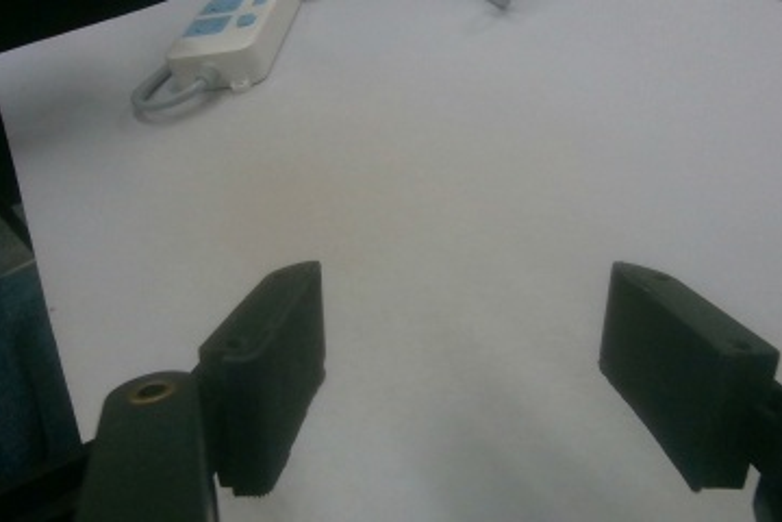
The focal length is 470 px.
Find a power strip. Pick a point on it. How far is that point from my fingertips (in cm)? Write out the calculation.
Where the fingertips would meet: pixel (460, 288), depth ≈ 11.2 cm
Power strip: pixel (229, 42), depth ≈ 34.4 cm
Ahead = object depth - fingertip depth = 34.4 - 11.2 = 23.2 cm
Right of the fingertips ≈ -15.0 cm
Down from the fingertips ≈ -16.6 cm
Distance = √(ahead² + right² + down²) = √(23.2² + (-15.0)² + (-16.6)²) = 32.2 cm
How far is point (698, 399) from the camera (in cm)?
7.6
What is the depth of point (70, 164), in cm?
31.0
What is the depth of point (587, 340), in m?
0.185
